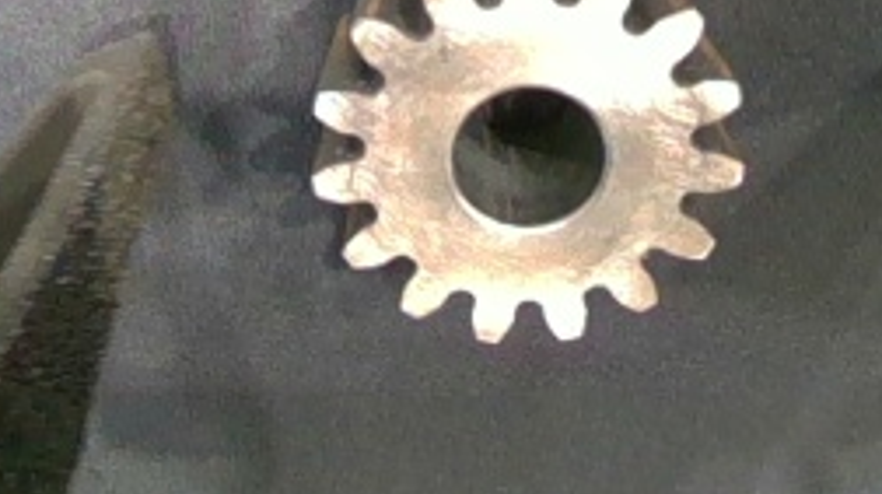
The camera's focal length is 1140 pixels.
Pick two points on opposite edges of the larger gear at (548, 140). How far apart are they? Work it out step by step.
Actual span ≈ 3.7 cm
Edge pixels: (333, 49), (684, 197)
Span in pixels = √((684 − 333)² + (197 − 49)²) = 381 px
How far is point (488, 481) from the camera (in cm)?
15.6
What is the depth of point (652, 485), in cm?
15.7
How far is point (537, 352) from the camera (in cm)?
14.8
